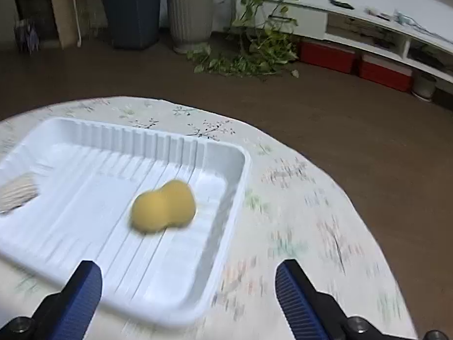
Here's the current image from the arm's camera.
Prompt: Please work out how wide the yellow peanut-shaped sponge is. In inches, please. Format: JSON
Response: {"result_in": 1.5}

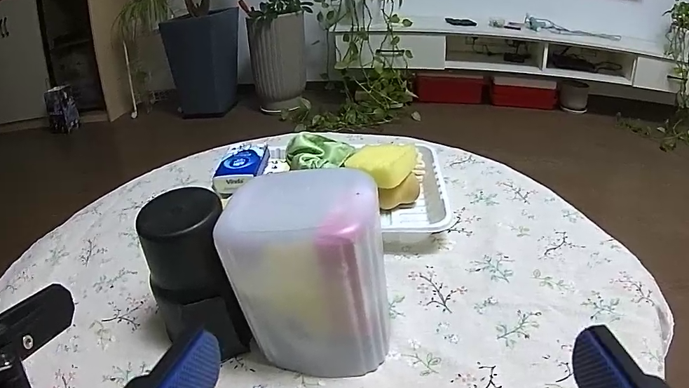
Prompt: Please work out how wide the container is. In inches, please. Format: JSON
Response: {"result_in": 4.0}

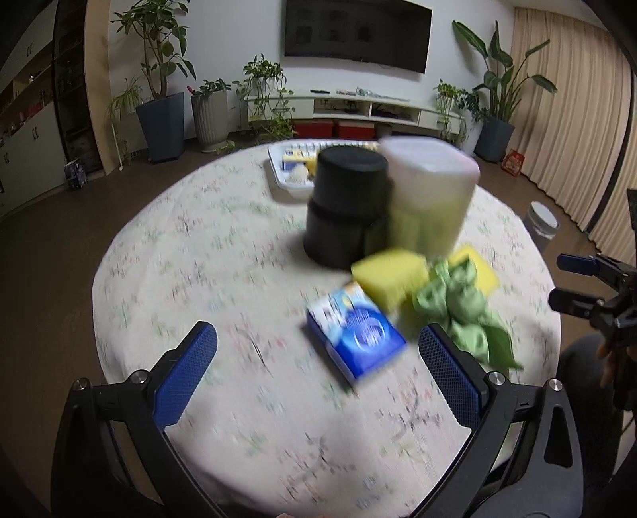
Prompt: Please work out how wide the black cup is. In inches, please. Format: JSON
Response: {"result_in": 2.8}

